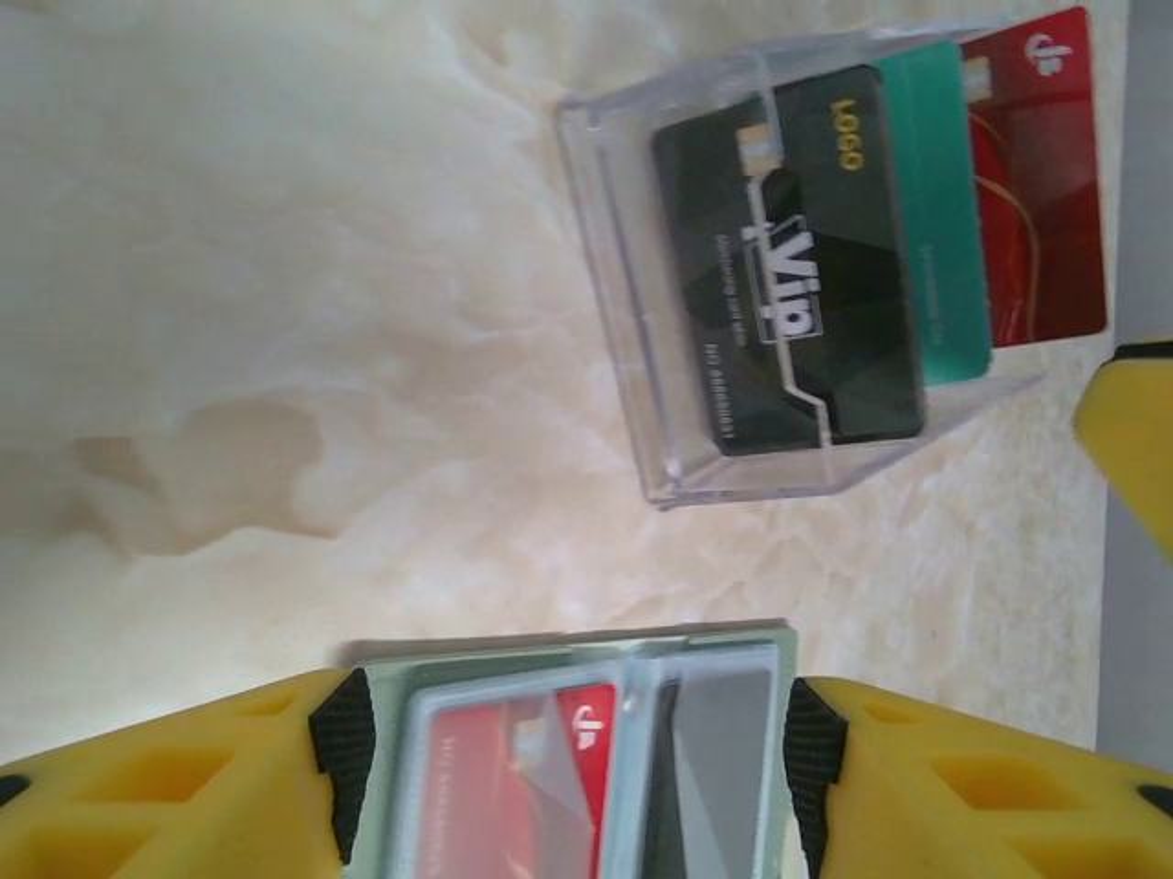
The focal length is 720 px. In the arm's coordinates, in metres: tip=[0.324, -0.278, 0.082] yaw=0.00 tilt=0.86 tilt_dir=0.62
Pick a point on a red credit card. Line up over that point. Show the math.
Red credit card: at (515, 779)
Where the gripper would land: (349, 618)
Error right in the picture ~ 0.034 m
Error up in the picture ~ -0.039 m
Picture right, in the arm's axes = (cos(yaw), sin(yaw)) = (cos(0.00), sin(0.00)) = (1.000, 0.000)
Picture up, in the arm's axes = (-sin(yaw), cos(yaw)) = (0.000, 1.000)
Move = error right * picture right + error up * picture up = 0.034 * (1.000, 0.000) + (-0.039) * (0.000, 1.000) = (0.034, -0.039) m
New position = tip + move = (0.324, -0.278) + (0.034, -0.039) = (0.358, -0.317) m
Distance to move = sqrt(0.034**2 + (-0.039)**2) = 0.052 m
Lined up to begin with (within 0.02 m)? 0.052 >= 0.02, so no
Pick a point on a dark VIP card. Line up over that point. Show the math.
Dark VIP card: at (809, 279)
Where the gripper would land: (349, 618)
Error right in the picture ~ 0.099 m
Error up in the picture ~ 0.076 m
Picture right, in the arm's axes = (cos(yaw), sin(yaw)) = (cos(0.00), sin(0.00)) = (1.000, 0.000)
Picture up, in the arm's axes = (-sin(yaw), cos(yaw)) = (0.000, 1.000)
Move = error right * picture right + error up * picture up = 0.099 * (1.000, 0.000) + 0.076 * (0.000, 1.000) = (0.099, 0.076) m
New position = tip + move = (0.324, -0.278) + (0.099, 0.076) = (0.423, -0.202) m
Distance to move = sqrt(0.099**2 + 0.076**2) = 0.125 m
Lined up to begin with (within 0.02 m)? 0.125 >= 0.02, so no
